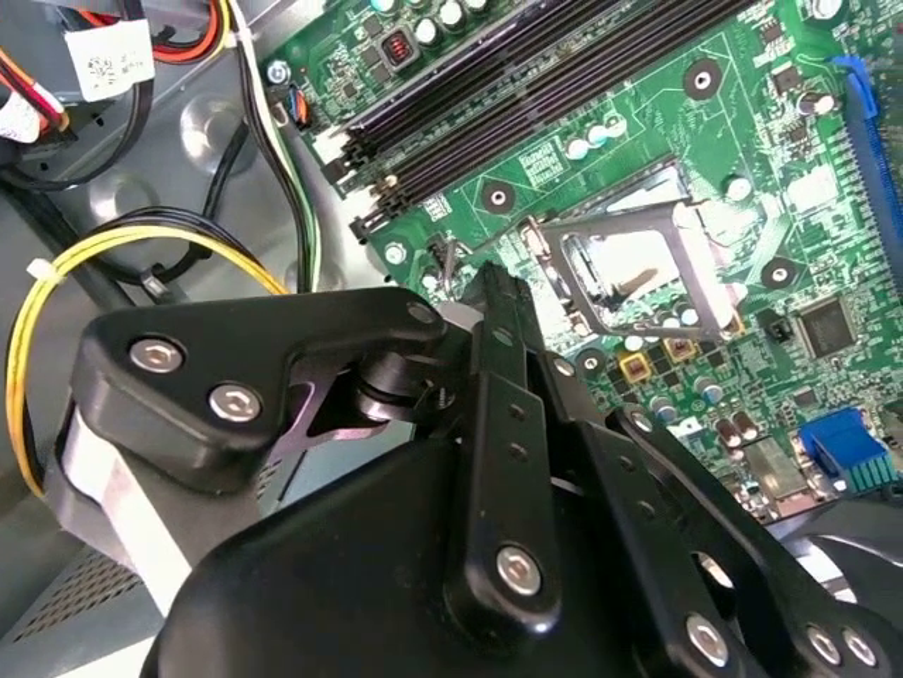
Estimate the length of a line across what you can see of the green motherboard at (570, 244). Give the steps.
Actual size: about 18.6 cm
Edges: (368, 244), (893, 244)
Apparent size = 893 - 368 = 525 px
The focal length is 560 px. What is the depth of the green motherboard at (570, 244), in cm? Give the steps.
Distance from the camera = focal length * actual size / apparent size = 560 * 18.6 / 525 = 19.8 cm
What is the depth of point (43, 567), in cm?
16.1
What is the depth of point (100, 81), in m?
0.120
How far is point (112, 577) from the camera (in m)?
0.134
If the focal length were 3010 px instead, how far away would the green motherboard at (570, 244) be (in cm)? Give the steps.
Distance from the camera = focal length * actual size / apparent size = 3010 * 18.6 / 525 = 106.6 cm
